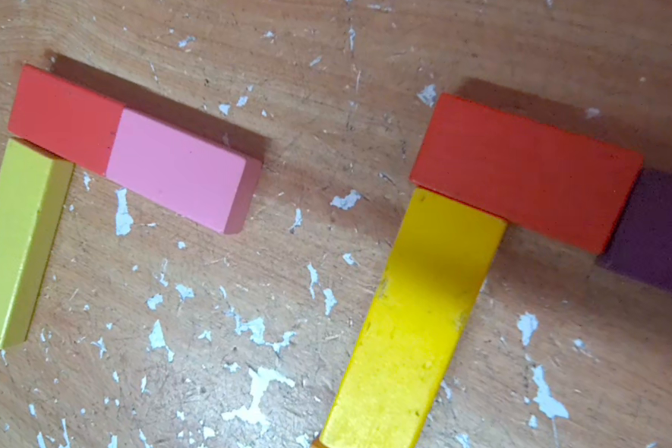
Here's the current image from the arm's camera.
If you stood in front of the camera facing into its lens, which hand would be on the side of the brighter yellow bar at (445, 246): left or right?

left

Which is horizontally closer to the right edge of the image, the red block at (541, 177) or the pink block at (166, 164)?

the red block

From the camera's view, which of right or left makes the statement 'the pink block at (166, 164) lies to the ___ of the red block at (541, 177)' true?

left

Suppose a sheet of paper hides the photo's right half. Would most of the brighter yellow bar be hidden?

yes

